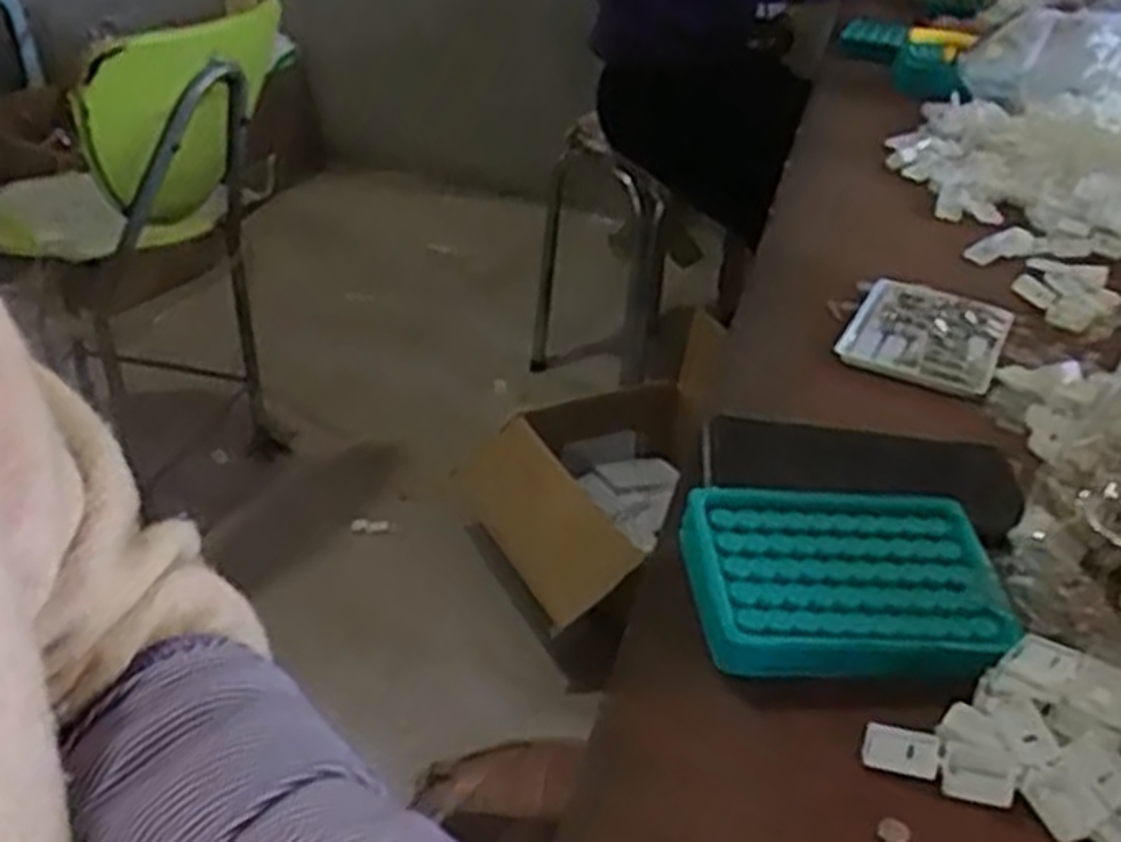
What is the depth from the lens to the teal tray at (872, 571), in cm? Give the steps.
Edge pixels: (689, 581), (1000, 581)
Actual size across the view ≈ 14.0 cm
Apparent size = 1000 - 689 = 311 px
Focal length ≈ 1120 px
Depth = focal length · actual size / apparent size = 1120 · 14.0 / 311 = 50.4 cm
